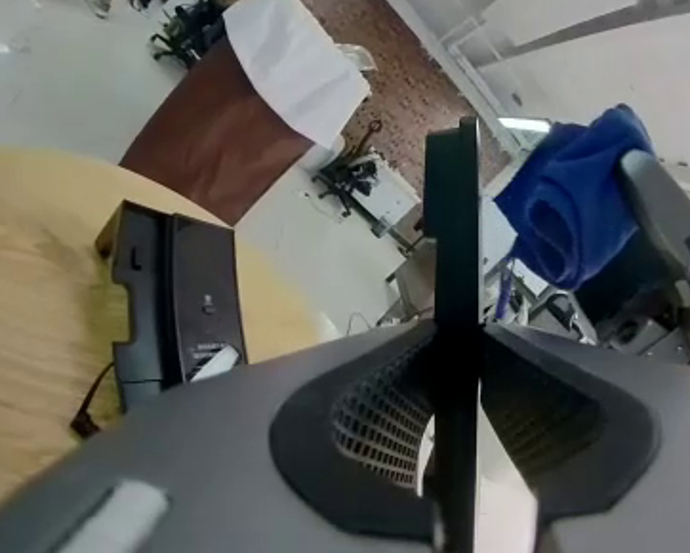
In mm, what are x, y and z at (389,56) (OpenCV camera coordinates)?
(430, -3074, 3301)

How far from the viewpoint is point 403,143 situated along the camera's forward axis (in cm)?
393.0

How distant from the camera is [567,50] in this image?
1.506m

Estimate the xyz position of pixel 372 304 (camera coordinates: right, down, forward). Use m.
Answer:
(0.234, 0.245, 2.627)

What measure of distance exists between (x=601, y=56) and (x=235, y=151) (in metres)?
2.784

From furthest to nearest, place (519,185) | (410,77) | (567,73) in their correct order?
1. (410,77)
2. (567,73)
3. (519,185)

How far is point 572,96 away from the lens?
1974mm

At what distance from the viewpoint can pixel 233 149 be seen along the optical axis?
793 mm

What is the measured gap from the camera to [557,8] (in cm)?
101.0

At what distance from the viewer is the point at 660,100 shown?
40.59 inches

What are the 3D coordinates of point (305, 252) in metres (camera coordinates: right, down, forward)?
(-0.314, -0.184, 2.424)

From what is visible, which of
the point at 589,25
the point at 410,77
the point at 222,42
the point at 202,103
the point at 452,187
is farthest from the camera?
the point at 410,77

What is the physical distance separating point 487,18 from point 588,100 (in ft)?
4.634

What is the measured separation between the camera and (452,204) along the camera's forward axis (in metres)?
0.097

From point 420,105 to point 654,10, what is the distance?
11.026ft

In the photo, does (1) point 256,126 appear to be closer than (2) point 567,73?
Yes

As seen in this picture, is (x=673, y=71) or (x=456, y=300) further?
(x=673, y=71)

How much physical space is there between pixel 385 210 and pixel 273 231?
221.5 centimetres

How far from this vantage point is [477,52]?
2.714 metres

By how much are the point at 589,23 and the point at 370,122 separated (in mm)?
2825

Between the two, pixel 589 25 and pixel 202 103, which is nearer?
pixel 202 103

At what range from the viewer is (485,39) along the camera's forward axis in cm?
219.3

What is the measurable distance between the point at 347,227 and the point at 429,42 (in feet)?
9.880
